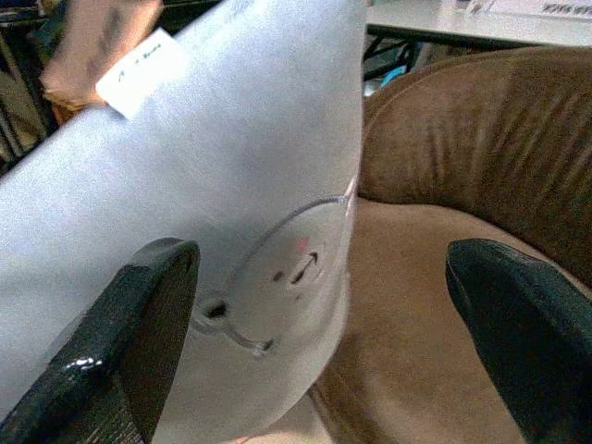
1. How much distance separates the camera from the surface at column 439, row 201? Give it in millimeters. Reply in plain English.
From where the picture was taken, the surface at column 439, row 201 is about 907 millimeters away.
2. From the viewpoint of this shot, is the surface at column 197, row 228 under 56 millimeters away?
Nope.
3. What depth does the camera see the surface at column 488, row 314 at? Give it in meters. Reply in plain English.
The estimated depth of the surface at column 488, row 314 from the camera is 0.081 meters.
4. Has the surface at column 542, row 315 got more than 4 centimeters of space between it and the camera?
Yep.
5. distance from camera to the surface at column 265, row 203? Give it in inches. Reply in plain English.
The surface at column 265, row 203 is at a depth of 5.4 inches.
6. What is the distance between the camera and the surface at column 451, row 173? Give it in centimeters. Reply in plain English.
The surface at column 451, row 173 is at a depth of 86.5 centimeters.
